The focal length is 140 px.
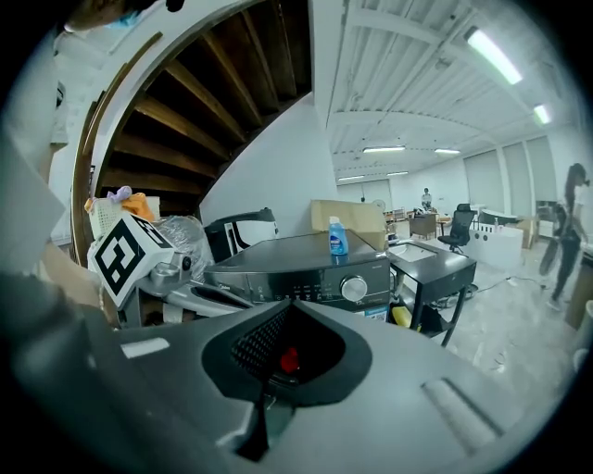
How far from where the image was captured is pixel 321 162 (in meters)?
1.503

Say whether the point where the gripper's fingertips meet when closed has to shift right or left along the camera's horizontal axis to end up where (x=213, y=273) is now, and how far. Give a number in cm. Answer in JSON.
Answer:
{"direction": "left", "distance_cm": 25.6}

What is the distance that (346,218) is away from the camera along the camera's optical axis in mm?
933

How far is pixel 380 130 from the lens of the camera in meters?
2.360

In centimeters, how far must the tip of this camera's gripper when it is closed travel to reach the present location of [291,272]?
23.7

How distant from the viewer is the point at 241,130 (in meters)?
1.232

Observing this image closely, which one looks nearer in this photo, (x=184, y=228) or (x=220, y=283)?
(x=220, y=283)

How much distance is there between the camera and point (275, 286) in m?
0.351

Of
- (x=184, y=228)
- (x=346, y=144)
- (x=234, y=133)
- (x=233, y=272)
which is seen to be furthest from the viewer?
(x=346, y=144)

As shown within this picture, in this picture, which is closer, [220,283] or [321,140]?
[220,283]

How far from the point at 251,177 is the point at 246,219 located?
2.232 feet

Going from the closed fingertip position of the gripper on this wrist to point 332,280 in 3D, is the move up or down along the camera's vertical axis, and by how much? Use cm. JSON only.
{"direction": "down", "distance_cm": 6.4}

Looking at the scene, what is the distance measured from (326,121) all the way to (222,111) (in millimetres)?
1591

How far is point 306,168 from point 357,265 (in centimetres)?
143.0

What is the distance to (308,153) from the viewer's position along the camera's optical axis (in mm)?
1471

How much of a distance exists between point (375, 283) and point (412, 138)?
4365 mm

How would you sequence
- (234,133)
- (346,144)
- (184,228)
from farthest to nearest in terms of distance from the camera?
(346,144), (234,133), (184,228)

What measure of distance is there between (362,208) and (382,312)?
807 millimetres

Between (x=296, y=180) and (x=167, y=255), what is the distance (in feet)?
5.014

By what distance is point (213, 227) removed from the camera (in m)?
1.071

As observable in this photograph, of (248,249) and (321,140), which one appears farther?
(321,140)

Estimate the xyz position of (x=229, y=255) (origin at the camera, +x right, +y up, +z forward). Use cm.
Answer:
(-54.4, -18.9, 107.8)

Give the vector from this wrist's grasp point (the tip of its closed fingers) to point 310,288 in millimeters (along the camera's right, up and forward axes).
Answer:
(44, -85, 227)

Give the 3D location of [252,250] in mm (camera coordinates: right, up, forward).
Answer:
(-204, -83, 643)

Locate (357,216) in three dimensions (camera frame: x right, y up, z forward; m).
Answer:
(0.432, 0.118, 0.937)

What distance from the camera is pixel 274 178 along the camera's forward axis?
1.494 meters

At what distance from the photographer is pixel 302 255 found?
1.451 ft
